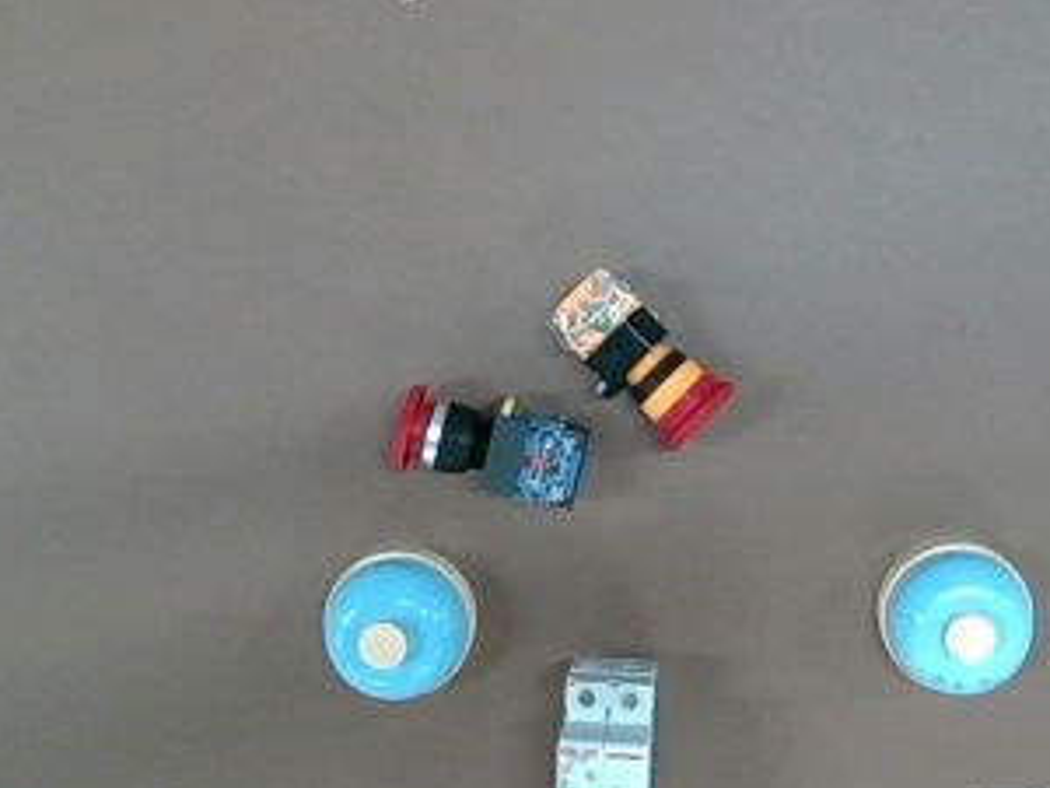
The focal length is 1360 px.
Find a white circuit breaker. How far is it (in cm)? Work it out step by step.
Location: (607, 688)
Edges: (556, 760), (647, 765)
Size in pixels = √((647 - 556)² + (765 - 760)²) = 91 px
Real size ≈ 3.5 cm
Distance = focal length × real size / size in pixels = 1360 × 3.5 / 91 = 52.3 cm
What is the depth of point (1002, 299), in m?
0.573
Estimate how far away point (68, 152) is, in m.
0.583
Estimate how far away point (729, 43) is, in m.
0.571
